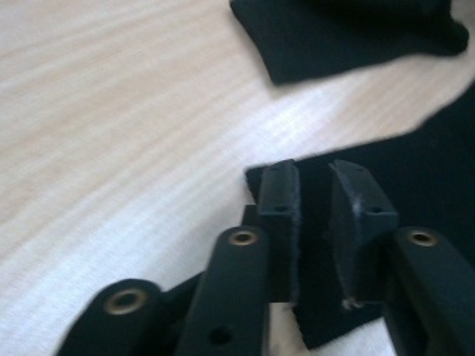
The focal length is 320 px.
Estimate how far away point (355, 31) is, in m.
0.197
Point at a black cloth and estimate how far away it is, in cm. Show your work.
Location: (319, 37)
Endpoints: (254, 42), (466, 42)
Span in the image = 466 - 254 = 212 px
Physical span ≈ 13.1 cm
Depth = focal length × physical span / span in the image = 320 × 13.1 / 212 = 19.8 cm
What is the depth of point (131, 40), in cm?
18.2
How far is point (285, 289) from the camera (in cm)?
7.7
